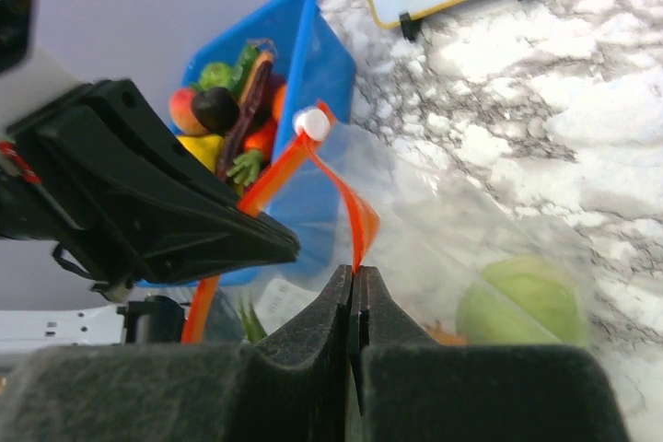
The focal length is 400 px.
check: width of the dark purple fruit at (x=214, y=103) < 0.03 m?
Options: Yes | No
=> No
From this vantage point, how far off is the yellow fruit at (x=203, y=146)?
Options: 0.938 m | 0.529 m
=> 0.529 m
Depth estimate for the dark purple fruit at (x=214, y=103), please.
Options: 0.544 m | 0.280 m
=> 0.544 m
